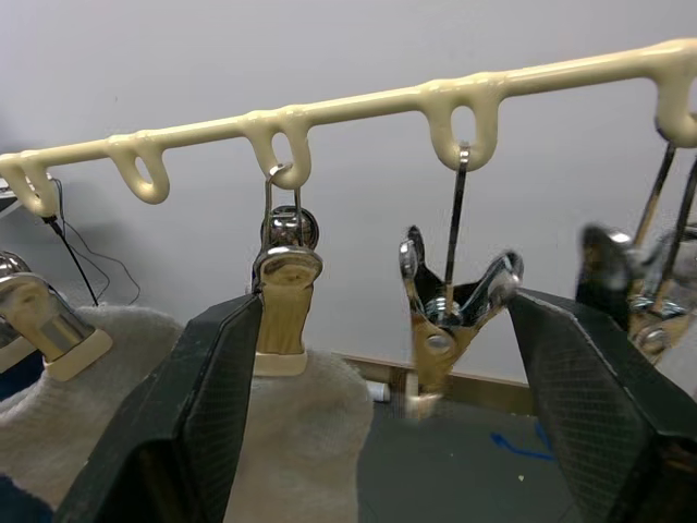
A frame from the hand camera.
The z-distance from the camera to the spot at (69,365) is 5 in.
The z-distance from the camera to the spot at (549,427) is 3 in.
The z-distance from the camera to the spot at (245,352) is 4 in.
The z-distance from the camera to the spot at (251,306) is 4 in.
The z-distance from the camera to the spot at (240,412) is 3 in.
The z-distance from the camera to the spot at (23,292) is 5 in.
